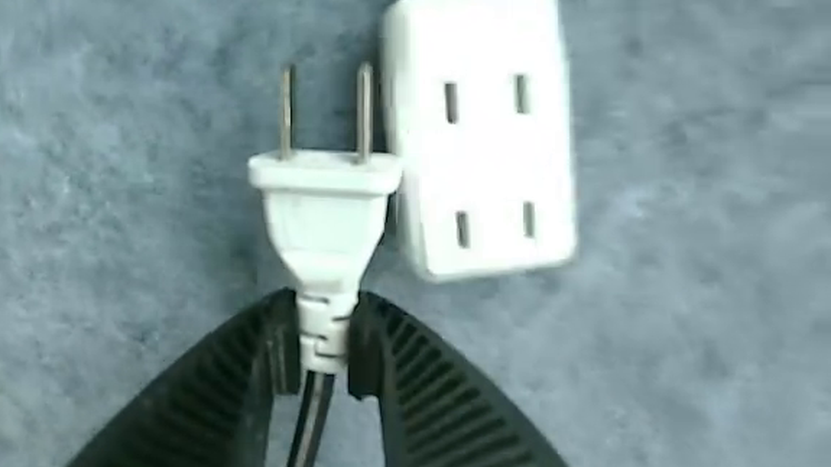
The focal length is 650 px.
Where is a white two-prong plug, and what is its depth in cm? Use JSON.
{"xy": [327, 198], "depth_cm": 11.6}
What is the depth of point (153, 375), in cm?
15.5
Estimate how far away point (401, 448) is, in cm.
8.9
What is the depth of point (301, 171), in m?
0.113
